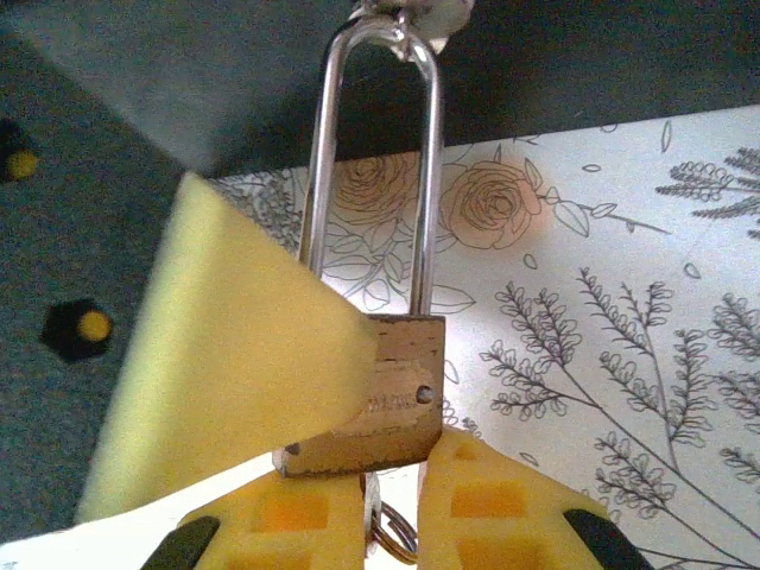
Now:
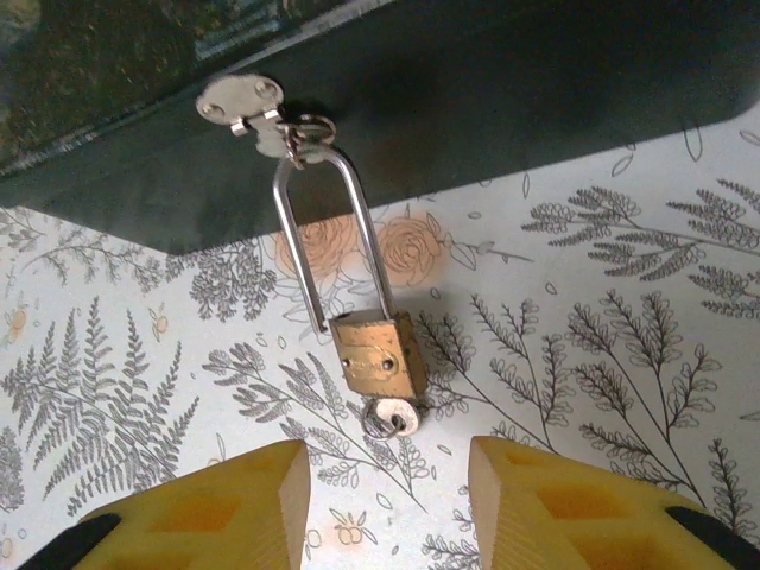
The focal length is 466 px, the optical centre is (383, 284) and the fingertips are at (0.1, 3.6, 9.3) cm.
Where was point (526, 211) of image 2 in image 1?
[664, 170]
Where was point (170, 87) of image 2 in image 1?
out of view
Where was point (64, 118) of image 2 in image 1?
out of view
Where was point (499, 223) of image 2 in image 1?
[625, 181]
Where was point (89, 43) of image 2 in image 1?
out of view
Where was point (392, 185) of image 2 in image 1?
[481, 119]
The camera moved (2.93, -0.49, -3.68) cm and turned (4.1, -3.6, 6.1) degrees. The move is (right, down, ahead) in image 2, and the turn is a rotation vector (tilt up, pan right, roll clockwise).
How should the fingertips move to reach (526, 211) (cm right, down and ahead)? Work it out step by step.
Match in image 1: (664, 170)
Lens distortion: small
Without the rotation = (664, 170) rotated by (-4.1, 3.6, -6.1) degrees = (688, 170)
Shift in x = 688 - 526 = 162 px
Pixels from centre = 688 - 383 = 305 px
Depth = (focal length · move right - pixels from centre · move ahead) / shift = (466 · 2.93 - 305 · (-3.68)) / 162 = (1365.38 - (-1122.4)) / 162 = 2487.78 / 162 = 15.4 cm
Right of the camera = (x - centre x) · depth / focal length = (526 - 383) · 15.4 / 466 = 4.7 cm
Down from the camera = (y - centre y) · depth / focal length = (211 - 284) · 15.4 / 466 = -2.4 cm
From the fingertips = (right, down, depth) - fingertips = (4.7, -2.4, 15.4) - (0.1, 3.6, 9.3) = (4.6, -6.0, 6.1) cm
Is that point where the fingertips would close? no
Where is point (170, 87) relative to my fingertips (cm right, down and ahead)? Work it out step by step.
Match in image 1: out of view, so can't triangulate
Depth ≈ 10.8 cm
Right of the camera = (x - centre x) · depth / focal length = (170 - 383) · 10.8 / 466 = -4.9 cm
Down from the camera = (y - centre y) · depth / focal length = (87 - 284) · 10.8 / 466 = -4.6 cm
From the fingertips = (right, down, depth) - fingertips = (-4.9, -4.6, 10.8) - (0.1, 3.6, 9.3) = (-5.0, -8.2, 1.5) cm
Is that point where the fingertips would close? no
